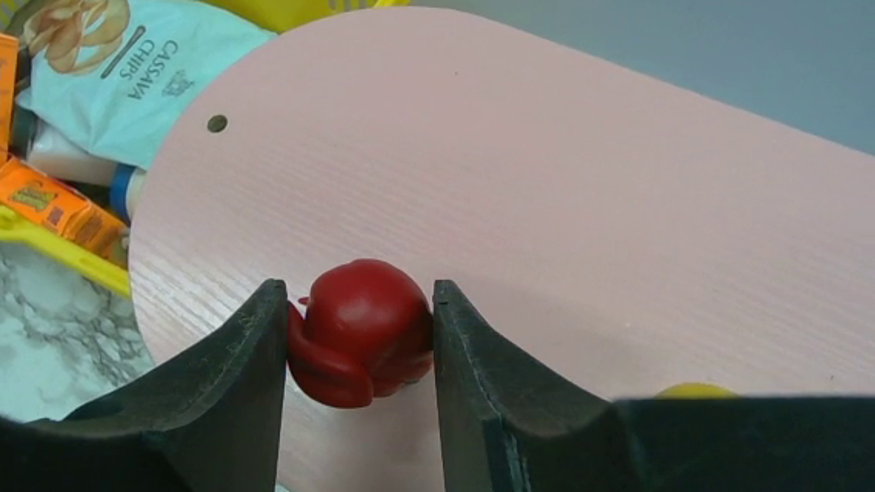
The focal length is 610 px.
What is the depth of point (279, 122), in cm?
22.9
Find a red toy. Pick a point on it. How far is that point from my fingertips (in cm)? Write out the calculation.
Where the fingertips would meet: pixel (362, 292), depth ≈ 14.9 cm
Red toy: pixel (360, 346), depth ≈ 13.5 cm
Forward = object depth - fingertip depth = 13.5 - 14.9 = -1.4 cm
Right of the fingertips ≈ 0.0 cm
Down from the fingertips ≈ 1.0 cm
Total distance = √(forward² + right² + down²) = √((-1.4)² + 0.0² + 1.0²) = 1.7 cm
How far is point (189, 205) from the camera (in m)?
0.218
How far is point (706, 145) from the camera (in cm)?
20.0
